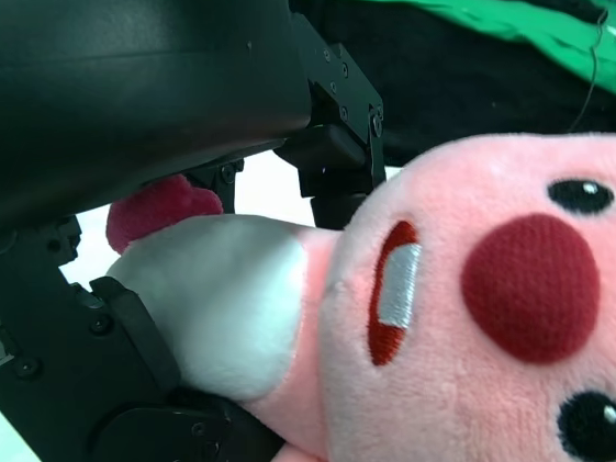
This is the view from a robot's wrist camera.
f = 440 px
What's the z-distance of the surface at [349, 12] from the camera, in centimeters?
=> Estimated at 65.6 cm.
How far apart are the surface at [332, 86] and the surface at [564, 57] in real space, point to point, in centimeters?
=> About 65.1 cm apart.
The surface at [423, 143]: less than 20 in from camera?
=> nope
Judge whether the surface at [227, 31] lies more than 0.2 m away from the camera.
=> nope
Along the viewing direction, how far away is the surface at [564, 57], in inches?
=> The surface at [564, 57] sits about 24.5 in away.
